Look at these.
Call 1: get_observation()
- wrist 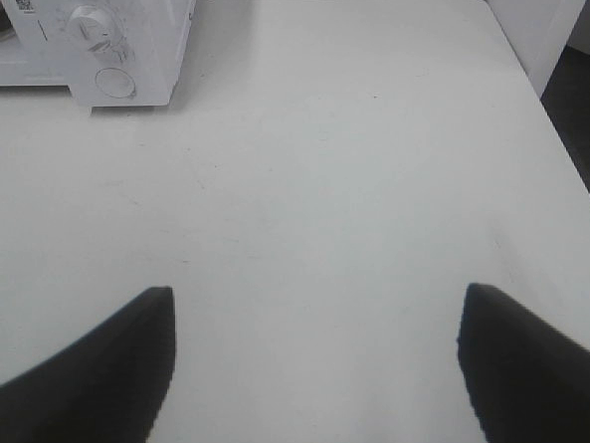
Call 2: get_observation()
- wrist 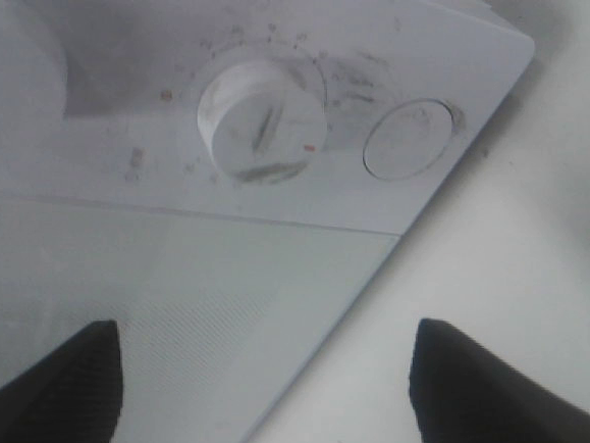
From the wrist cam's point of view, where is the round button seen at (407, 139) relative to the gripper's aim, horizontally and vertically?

right 5.3 cm / up 3.5 cm

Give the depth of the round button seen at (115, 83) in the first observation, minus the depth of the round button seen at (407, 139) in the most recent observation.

30.0 cm

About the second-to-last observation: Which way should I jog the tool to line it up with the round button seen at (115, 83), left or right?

left

